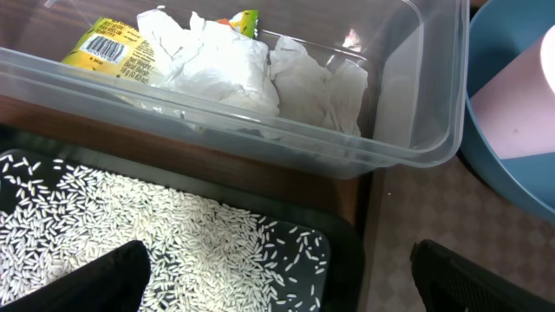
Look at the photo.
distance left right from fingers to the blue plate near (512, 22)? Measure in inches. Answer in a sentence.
In the left-right direction, the blue plate is displaced from the claw by 8.0 inches to the right.
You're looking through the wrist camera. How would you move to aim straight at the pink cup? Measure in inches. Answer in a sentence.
To center the pink cup on the tool axis, the gripper moves 5.9 inches to the right and 1.0 inches up.
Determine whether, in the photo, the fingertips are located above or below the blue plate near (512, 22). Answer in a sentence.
The fingertips appear below the blue plate near (512, 22) in the photo.
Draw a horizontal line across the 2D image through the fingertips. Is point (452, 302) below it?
Yes.
